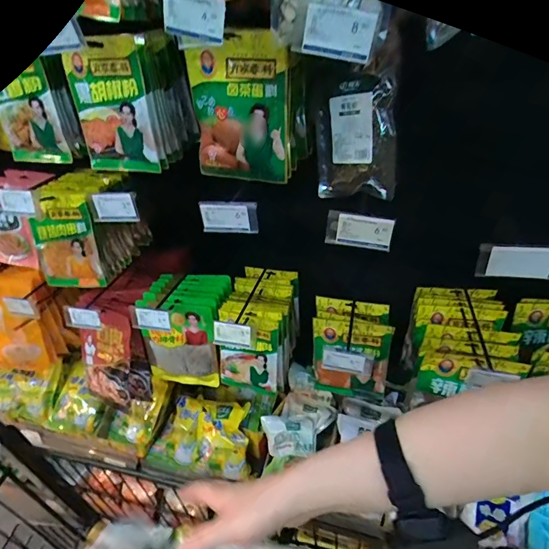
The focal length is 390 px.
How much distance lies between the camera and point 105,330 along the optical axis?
0.85 meters

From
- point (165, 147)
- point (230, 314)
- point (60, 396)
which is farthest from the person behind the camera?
point (60, 396)

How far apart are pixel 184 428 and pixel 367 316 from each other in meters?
0.60

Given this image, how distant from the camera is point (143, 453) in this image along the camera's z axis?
3.463 ft

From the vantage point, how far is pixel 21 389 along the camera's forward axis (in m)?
1.15

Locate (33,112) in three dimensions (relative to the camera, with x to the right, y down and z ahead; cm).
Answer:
(-38.3, -25.7, 62.1)

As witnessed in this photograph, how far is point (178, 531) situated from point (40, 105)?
695 mm

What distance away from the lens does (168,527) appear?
590mm

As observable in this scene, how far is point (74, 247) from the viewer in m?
0.73

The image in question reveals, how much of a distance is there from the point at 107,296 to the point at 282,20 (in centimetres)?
70.3

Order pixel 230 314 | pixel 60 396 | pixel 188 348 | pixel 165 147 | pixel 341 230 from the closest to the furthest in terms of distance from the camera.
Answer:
pixel 341 230, pixel 165 147, pixel 230 314, pixel 188 348, pixel 60 396

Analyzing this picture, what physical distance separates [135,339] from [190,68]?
0.57 m

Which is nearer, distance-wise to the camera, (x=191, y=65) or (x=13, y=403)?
(x=191, y=65)

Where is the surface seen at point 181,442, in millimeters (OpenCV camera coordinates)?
(-248, 448, 1042)

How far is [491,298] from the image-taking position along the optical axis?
0.84 metres

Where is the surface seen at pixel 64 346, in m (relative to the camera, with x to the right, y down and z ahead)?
(-0.591, 0.202, 1.097)

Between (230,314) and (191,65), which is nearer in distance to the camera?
(191,65)

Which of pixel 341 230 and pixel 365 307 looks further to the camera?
pixel 365 307

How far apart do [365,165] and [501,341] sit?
0.45m

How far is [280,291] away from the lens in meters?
0.83

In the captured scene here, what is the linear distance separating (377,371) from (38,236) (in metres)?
0.71

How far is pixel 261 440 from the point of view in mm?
986

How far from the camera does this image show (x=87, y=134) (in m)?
0.61
